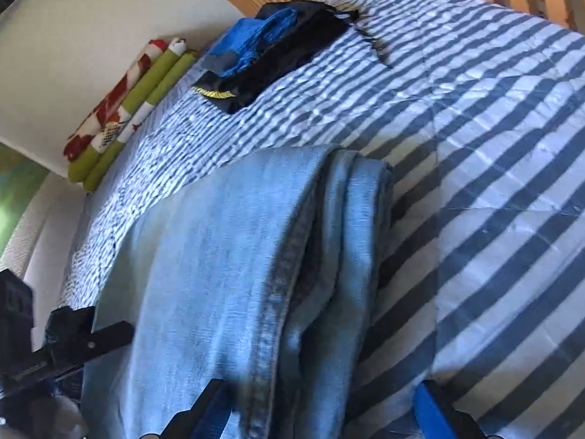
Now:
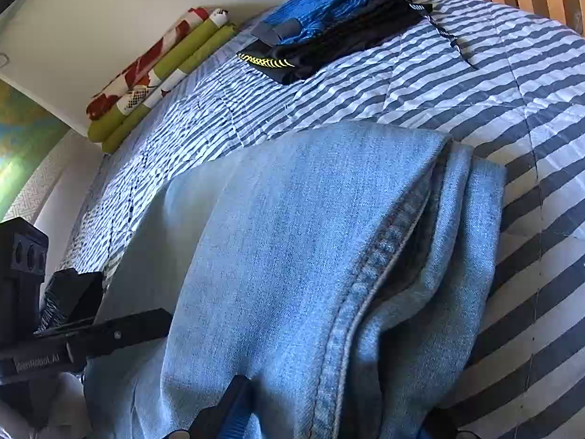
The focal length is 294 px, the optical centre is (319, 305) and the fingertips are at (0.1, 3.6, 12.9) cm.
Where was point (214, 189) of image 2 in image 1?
[163, 223]
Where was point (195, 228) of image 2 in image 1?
[150, 258]
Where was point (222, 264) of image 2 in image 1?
[167, 282]
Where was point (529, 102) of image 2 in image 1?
[435, 89]
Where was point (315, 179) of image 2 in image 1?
[229, 204]
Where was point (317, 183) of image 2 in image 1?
[230, 207]
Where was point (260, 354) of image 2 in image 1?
[205, 354]
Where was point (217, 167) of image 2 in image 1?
[167, 207]
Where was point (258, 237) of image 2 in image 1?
[191, 257]
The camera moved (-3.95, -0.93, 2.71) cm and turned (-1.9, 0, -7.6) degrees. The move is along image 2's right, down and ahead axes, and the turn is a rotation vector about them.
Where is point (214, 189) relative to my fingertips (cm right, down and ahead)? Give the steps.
Match in image 1: (163, 223)
Lens distortion: too large to triangulate
Depth by eye ~ 17.2 cm
Right of the camera ~ -6.8 cm
Down from the camera ~ -7.5 cm
Offset = (right, down, depth) - fingertips = (-6.8, -7.5, 17.2) - (0.1, 3.6, 12.9) = (-6.9, -11.1, 4.3) cm
Between the fingers? no
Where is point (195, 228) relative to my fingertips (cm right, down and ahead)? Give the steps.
Match in image 1: (150, 258)
Lens distortion: too large to triangulate
Depth by eye ~ 17.7 cm
Right of the camera ~ -8.2 cm
Down from the camera ~ -5.0 cm
Offset = (right, down, depth) - fingertips = (-8.2, -5.0, 17.7) - (0.1, 3.6, 12.9) = (-8.3, -8.6, 4.8) cm
Between the fingers? no
